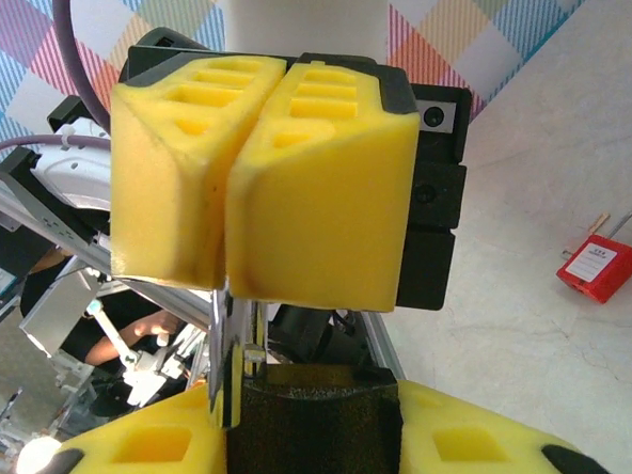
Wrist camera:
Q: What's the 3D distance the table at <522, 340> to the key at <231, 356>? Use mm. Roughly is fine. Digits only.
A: 372
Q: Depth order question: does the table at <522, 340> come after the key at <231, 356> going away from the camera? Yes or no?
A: yes
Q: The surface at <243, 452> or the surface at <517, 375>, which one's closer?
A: surface at <243, 452>
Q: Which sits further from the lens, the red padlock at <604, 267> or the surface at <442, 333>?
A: surface at <442, 333>
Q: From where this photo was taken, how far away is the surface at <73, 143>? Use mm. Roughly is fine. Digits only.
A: 322
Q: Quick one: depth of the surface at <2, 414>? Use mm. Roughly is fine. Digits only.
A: 2859
